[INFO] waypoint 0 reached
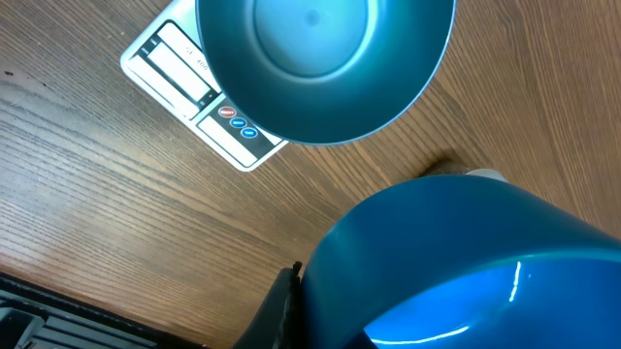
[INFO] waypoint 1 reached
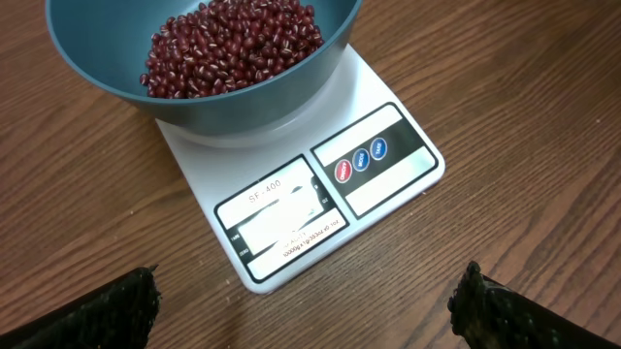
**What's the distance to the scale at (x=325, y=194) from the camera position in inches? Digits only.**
8.0

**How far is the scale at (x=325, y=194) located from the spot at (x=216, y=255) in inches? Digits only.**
3.3

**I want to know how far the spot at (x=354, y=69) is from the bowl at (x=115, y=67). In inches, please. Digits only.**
6.1

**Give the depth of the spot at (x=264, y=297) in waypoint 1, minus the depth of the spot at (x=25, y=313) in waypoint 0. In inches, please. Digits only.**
-5.7

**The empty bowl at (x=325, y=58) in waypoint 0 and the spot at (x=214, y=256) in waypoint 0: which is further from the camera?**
spot at (x=214, y=256) in waypoint 0

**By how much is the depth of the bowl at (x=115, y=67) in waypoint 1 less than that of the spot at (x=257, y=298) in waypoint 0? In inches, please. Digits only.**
10.3

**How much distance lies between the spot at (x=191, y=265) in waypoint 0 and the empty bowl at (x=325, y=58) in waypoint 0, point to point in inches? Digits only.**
11.5

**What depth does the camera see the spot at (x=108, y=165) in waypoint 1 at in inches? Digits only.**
9.4

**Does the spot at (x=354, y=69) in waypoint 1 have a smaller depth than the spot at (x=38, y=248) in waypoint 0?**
Yes

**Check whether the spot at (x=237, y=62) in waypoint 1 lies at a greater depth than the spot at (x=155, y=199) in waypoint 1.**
No

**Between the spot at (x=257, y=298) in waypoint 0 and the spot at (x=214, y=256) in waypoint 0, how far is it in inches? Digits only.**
4.0

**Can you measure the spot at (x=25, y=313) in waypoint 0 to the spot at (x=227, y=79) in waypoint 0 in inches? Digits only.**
14.2

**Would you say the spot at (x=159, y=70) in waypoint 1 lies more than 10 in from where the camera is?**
No

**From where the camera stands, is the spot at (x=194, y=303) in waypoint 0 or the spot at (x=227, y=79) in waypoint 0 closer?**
spot at (x=227, y=79) in waypoint 0

